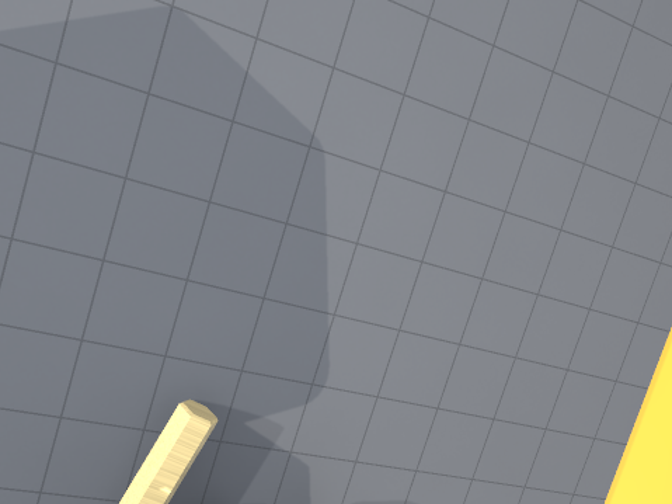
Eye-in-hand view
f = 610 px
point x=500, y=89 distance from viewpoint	12.5 centimetres.
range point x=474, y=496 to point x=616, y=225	7.1 centimetres.
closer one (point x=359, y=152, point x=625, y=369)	Point x=359, y=152.
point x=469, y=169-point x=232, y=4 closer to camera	Point x=232, y=4.
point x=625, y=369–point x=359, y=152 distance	8.7 centimetres.
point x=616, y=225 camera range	14.1 centimetres.
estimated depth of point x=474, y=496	14.3 centimetres.
